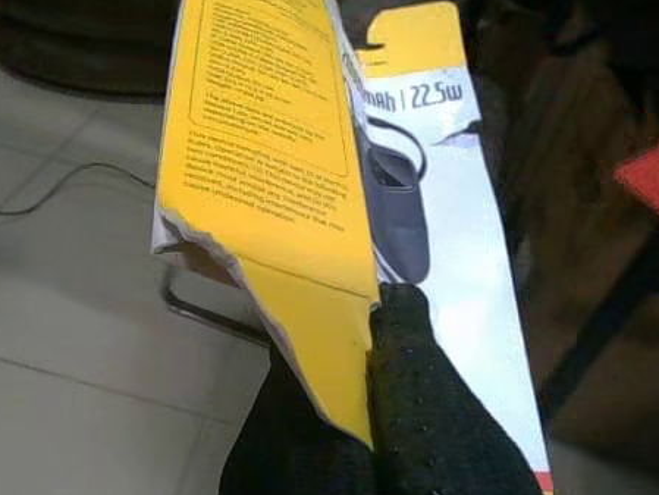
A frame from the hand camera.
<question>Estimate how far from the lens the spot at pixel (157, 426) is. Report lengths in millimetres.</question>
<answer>887 millimeters</answer>
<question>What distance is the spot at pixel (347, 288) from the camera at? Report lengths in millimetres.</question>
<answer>93 millimeters</answer>
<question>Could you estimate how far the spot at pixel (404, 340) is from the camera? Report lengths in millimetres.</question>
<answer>83 millimeters</answer>
